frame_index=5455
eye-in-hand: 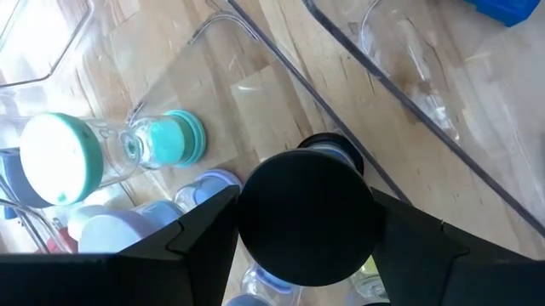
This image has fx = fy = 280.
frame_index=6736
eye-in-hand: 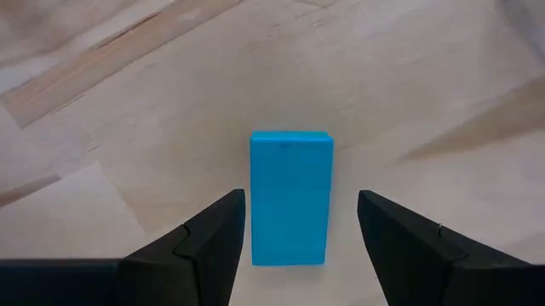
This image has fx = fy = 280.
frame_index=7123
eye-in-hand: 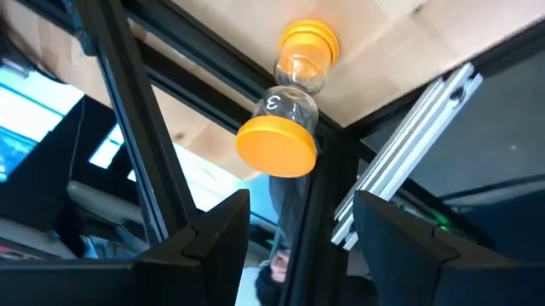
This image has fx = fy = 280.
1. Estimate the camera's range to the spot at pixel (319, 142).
24.6 cm.
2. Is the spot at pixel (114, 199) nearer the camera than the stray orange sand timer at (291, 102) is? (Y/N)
N
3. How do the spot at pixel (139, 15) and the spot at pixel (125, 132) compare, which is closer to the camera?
That would be the spot at pixel (125, 132).
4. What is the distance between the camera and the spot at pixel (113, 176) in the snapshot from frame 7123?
Depth: 48.6 cm.
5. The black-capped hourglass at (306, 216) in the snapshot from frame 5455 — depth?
8.5 cm from the camera.
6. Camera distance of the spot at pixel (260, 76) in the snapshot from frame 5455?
About 19.7 cm from the camera.
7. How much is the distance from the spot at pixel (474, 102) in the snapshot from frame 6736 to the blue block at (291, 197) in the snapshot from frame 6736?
I'd say 9.7 cm.
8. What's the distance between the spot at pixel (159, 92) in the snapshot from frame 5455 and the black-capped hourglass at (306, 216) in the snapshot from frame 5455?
Best guess: 18.9 cm.
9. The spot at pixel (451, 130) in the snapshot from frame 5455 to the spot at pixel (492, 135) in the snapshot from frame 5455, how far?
~2.1 cm
